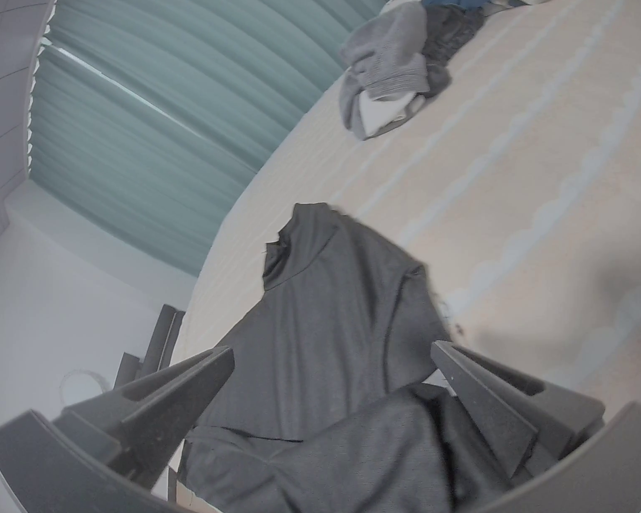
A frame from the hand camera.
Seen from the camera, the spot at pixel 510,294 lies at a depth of 4.0 in.
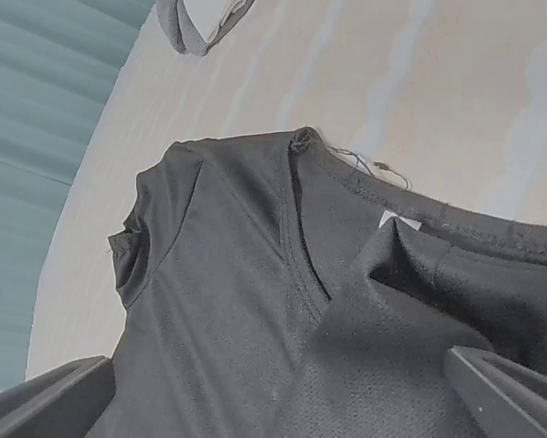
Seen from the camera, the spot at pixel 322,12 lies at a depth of 9.1 in.
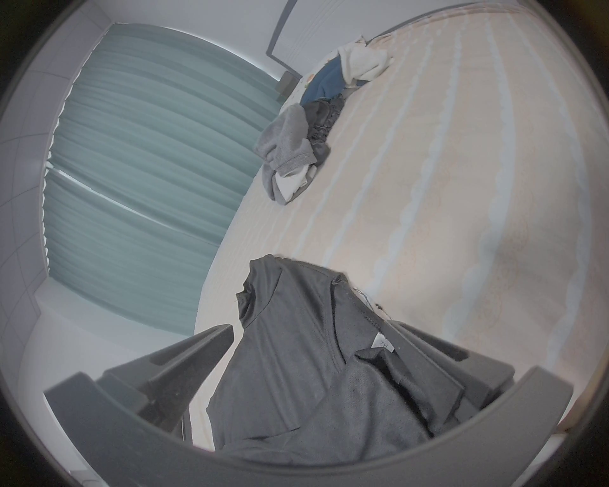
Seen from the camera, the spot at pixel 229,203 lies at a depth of 58.6 in.
